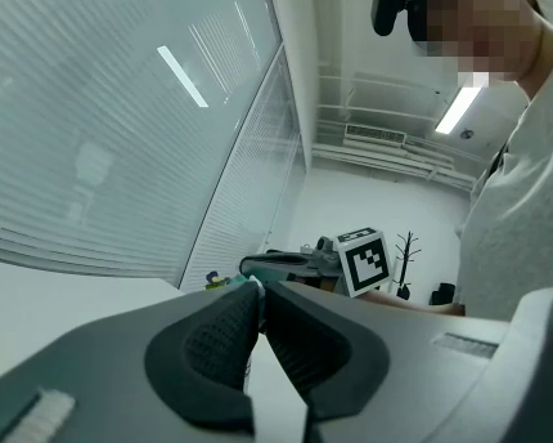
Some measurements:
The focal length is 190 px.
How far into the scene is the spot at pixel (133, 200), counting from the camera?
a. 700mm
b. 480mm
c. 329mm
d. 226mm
b
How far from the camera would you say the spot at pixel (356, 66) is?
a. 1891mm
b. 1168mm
a
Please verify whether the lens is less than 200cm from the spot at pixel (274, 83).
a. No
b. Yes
b
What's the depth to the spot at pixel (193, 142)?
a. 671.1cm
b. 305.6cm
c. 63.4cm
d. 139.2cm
c
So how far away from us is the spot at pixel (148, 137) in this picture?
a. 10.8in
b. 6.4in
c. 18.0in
c
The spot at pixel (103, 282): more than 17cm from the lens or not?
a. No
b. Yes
b
